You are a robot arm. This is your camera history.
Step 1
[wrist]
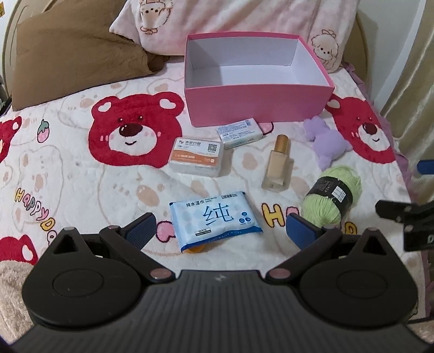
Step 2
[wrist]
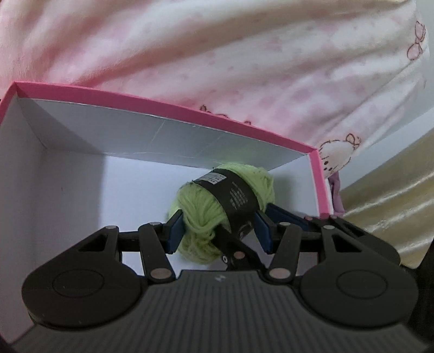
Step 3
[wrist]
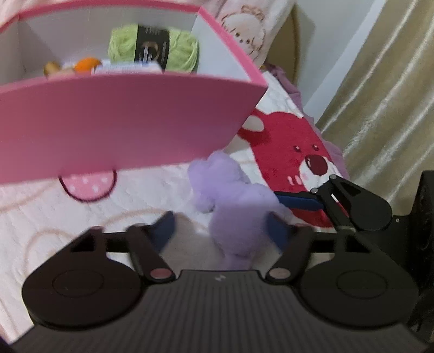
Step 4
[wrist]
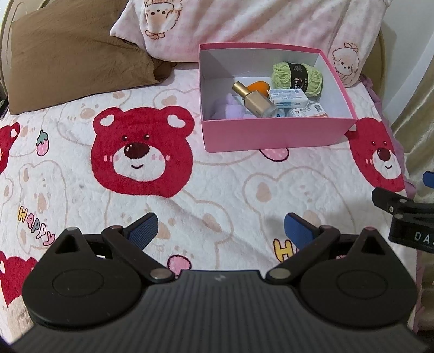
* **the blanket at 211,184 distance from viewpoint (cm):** 33.3
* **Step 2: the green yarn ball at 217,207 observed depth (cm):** 14.8
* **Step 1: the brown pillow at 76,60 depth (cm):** 39.0
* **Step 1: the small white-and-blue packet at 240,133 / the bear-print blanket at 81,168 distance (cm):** 31.0
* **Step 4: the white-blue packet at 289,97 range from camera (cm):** 36.0
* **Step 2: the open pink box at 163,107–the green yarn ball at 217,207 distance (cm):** 8.0
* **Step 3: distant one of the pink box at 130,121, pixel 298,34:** pixel 298,34
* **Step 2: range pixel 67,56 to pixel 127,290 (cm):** 16.1
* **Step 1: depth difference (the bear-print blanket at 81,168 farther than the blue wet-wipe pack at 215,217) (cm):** 4.9
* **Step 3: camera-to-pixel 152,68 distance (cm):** 19.2
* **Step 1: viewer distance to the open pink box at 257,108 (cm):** 34.6
